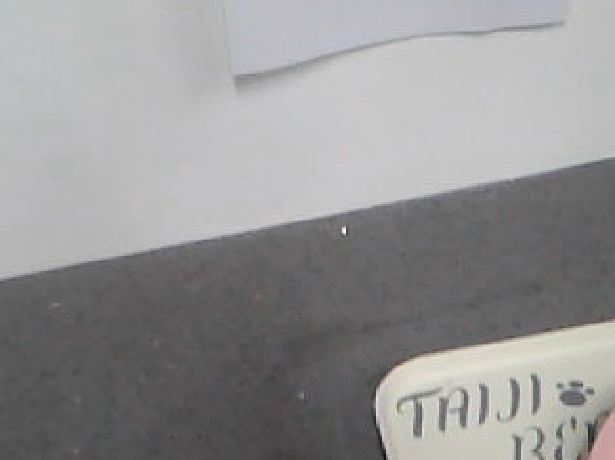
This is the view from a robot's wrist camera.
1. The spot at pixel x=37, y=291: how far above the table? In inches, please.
Its height is 0.0 in.
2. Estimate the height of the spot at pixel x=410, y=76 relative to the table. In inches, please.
Its height is 3.6 in.
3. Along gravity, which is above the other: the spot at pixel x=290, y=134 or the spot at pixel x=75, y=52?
It's the spot at pixel x=75, y=52.
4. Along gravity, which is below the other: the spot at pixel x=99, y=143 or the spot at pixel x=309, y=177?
It's the spot at pixel x=309, y=177.
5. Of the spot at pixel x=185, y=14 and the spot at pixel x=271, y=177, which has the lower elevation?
It's the spot at pixel x=271, y=177.
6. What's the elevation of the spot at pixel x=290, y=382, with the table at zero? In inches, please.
Its height is 0.0 in.
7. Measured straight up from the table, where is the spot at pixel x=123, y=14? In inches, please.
It's 6.1 in up.
